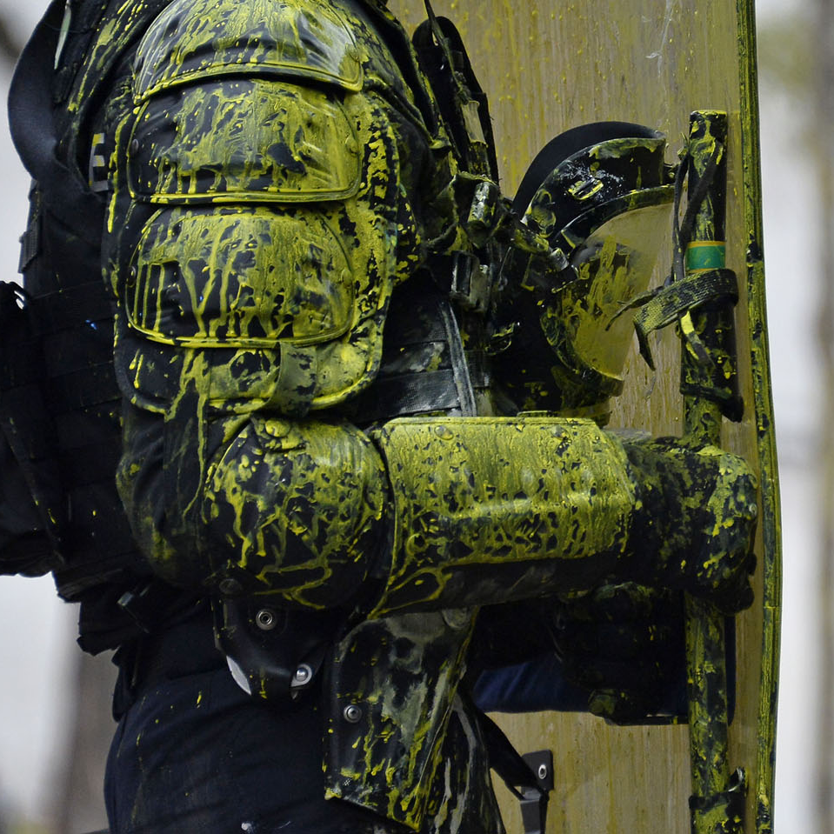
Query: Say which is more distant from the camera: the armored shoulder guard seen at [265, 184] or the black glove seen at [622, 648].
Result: the black glove
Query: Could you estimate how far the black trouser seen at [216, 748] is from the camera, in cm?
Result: ~159.7 cm
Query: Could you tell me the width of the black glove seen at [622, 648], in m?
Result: ~0.098 m
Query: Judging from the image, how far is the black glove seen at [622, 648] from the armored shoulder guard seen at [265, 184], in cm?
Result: ~51.4 cm
